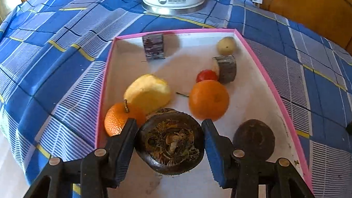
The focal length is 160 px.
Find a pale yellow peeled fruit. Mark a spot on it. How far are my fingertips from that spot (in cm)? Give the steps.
Where the fingertips would meet: at (168, 121), depth ≈ 13.1 cm
Pale yellow peeled fruit: at (149, 93), depth ≈ 16.2 cm
Forward = object depth − fingertip depth = 16.2 − 13.1 = 3.1 cm
Right of the fingertips ≈ -1.9 cm
Down from the fingertips ≈ -2.0 cm
Distance = √(forward² + right² + down²) = √(3.1² + (-1.9)² + (-2.0)²) = 4.1 cm
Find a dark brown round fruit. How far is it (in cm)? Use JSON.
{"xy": [170, 143], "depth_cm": 9.2}
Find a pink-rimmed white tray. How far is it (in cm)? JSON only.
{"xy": [191, 60], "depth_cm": 22.3}
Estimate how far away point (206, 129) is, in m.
0.100
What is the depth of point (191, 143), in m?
0.095
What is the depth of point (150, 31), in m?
0.271
